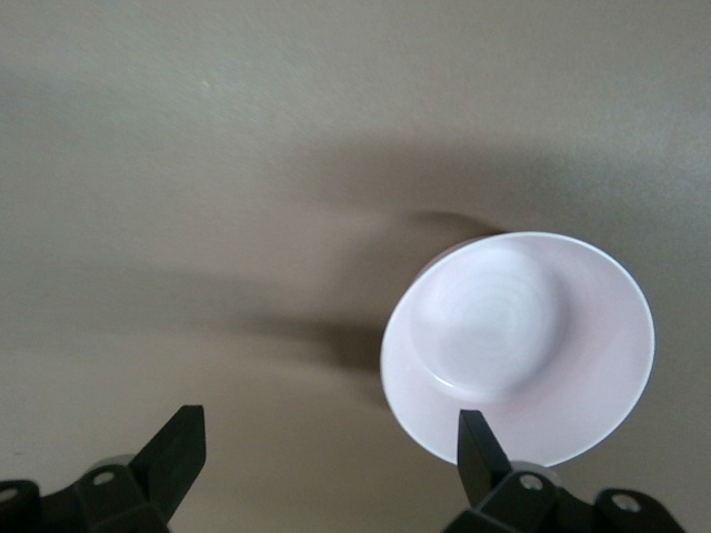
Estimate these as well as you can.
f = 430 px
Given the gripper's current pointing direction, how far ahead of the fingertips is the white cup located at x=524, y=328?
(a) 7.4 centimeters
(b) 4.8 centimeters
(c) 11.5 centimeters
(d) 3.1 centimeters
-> a
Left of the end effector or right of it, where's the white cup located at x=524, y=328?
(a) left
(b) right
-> b
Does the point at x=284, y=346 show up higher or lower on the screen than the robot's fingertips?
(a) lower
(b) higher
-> b
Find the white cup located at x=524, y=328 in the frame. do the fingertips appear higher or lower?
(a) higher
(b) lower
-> b
